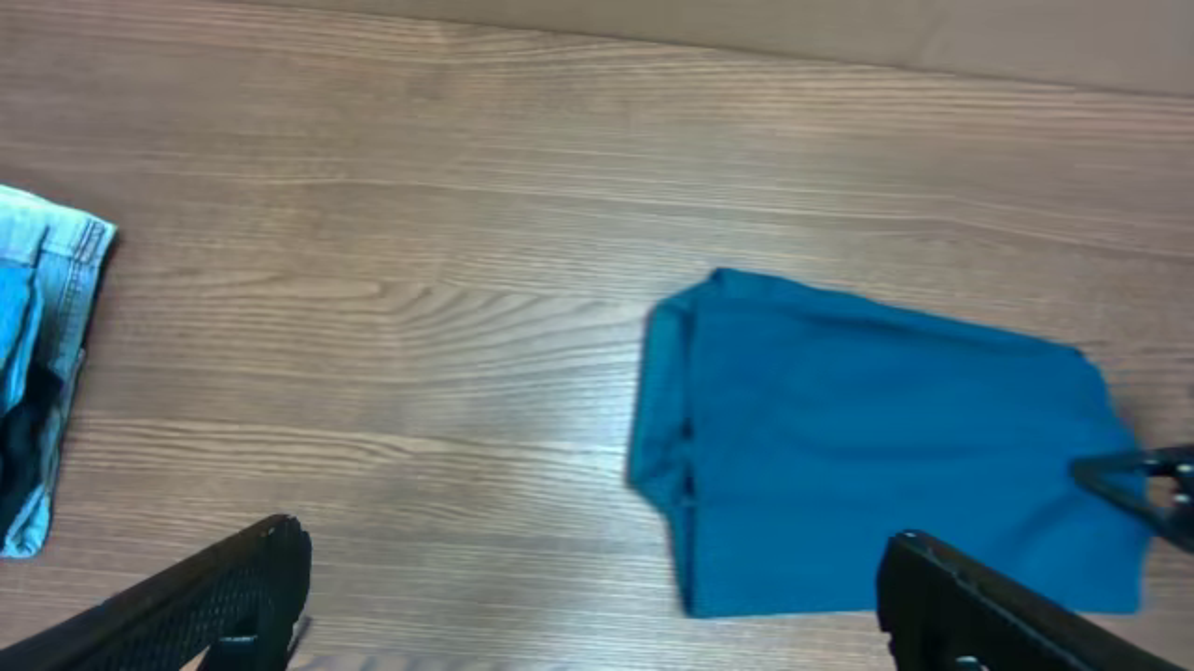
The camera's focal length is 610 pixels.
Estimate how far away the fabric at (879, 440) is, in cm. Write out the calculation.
Real size ~ 42.9 cm
Endpoints: (631, 444), (1131, 437)
Size in pixels = sqrt((1131 - 631)**2 + (444 - 437)**2) = 500 px
Distance = focal length * real size / size in pixels = 610 * 42.9 / 500 = 52.3 cm
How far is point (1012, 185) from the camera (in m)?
0.565
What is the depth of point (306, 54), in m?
0.538
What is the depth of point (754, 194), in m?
0.543
